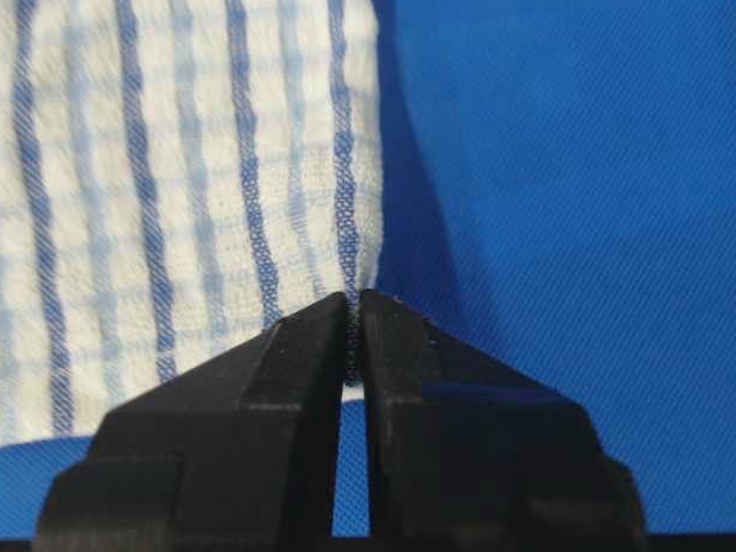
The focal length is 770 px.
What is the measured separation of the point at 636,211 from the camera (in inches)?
7.80

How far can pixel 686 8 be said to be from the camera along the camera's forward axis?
20.4 cm

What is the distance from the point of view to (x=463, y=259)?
19.8 cm

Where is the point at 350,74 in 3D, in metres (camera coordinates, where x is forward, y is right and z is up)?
(0.180, -0.004, 0.047)

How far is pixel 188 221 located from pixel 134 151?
21 millimetres

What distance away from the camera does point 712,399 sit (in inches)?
7.60

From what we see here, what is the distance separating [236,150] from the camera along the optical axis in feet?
0.61

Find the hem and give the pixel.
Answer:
(355, 274)

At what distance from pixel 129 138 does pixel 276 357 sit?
0.10 meters

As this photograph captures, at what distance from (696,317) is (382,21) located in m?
0.11

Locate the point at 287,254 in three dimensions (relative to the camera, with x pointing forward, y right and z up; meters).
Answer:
(0.182, -0.019, 0.005)

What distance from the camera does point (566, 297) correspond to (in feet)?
0.65

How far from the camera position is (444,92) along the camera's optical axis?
202 millimetres

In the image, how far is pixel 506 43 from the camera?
8.00 inches

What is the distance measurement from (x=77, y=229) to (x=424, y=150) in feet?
0.29
